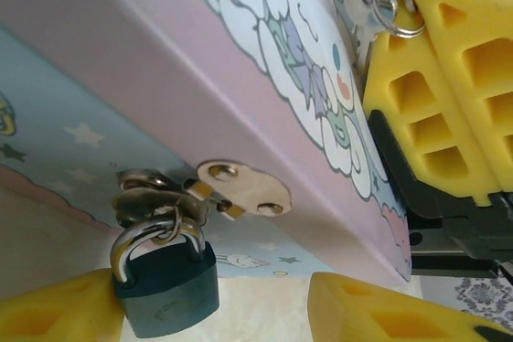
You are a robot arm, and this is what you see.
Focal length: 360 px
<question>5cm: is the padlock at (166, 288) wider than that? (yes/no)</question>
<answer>no</answer>
